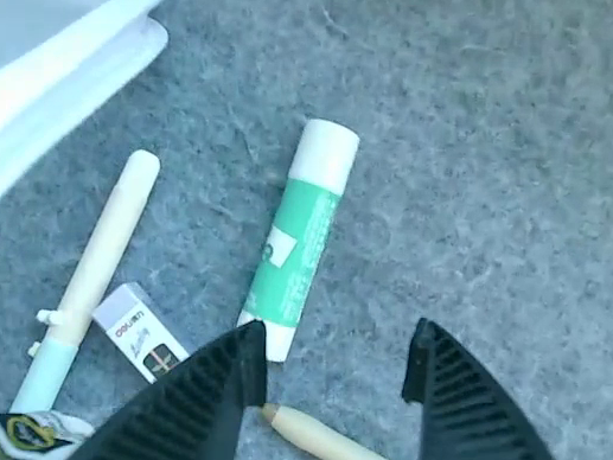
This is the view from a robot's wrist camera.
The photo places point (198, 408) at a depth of 0.097 m.
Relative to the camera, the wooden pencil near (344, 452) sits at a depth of 0.185 m.
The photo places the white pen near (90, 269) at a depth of 0.185 m.
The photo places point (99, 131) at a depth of 0.199 m.
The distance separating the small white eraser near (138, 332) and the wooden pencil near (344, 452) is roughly 0.082 m.
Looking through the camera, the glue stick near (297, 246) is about 0.178 m away.
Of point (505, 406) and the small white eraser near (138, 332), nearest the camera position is point (505, 406).
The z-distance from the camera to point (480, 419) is 0.093 m.
